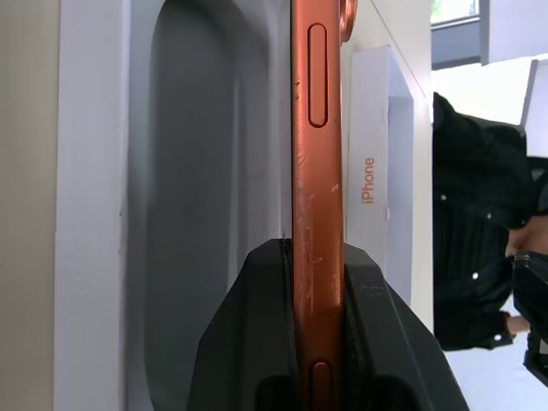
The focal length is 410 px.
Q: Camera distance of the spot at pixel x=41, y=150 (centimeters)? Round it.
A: approximately 8 cm
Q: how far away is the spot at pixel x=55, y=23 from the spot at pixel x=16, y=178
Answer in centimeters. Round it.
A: approximately 3 cm
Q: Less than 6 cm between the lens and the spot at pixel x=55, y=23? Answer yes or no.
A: no
